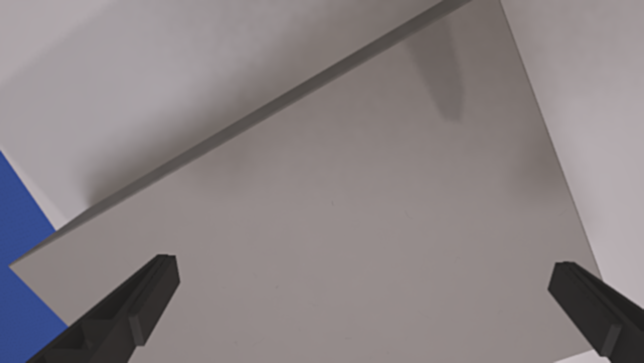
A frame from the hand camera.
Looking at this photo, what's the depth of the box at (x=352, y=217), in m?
It's roughly 0.150 metres from the lens.
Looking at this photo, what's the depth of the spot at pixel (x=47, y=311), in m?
It's roughly 1.252 metres from the lens.
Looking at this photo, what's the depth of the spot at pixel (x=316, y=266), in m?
It's roughly 0.160 metres from the lens.
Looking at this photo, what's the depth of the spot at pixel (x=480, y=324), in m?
It's roughly 0.167 metres from the lens.
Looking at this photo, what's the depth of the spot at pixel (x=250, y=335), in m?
It's roughly 0.176 metres from the lens.
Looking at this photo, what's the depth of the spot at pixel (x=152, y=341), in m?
It's roughly 0.181 metres from the lens.
